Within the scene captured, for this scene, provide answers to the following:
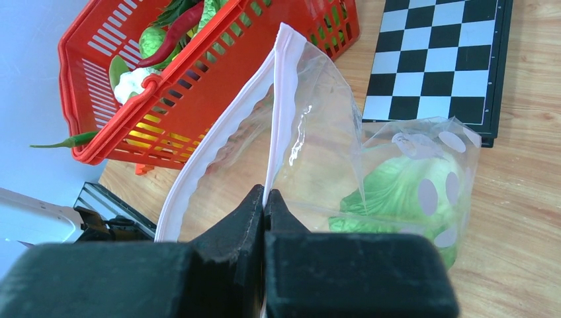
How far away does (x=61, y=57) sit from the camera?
1.593 feet

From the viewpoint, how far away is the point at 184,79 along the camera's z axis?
34.9 centimetres

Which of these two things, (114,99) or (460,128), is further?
(114,99)

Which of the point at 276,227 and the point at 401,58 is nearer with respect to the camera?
the point at 276,227

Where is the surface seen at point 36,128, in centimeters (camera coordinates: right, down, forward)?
(-57.7, -7.0, 67.1)

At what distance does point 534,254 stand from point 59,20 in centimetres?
95.1

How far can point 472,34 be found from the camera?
363 mm

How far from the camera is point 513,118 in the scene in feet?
1.137

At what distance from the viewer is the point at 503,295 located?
0.304 metres

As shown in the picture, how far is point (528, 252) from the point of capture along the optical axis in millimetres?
305

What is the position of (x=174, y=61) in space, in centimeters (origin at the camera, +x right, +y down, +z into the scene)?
(-11.7, -10.9, 32.2)

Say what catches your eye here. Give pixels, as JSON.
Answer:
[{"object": "zipper", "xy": [281, 99]}]

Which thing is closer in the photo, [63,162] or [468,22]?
[468,22]

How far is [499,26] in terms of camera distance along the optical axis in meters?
0.351

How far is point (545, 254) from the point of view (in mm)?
298

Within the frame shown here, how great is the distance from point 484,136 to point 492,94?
53 mm

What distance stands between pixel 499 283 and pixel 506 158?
5.67 inches

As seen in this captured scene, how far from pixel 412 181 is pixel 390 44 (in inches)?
9.24
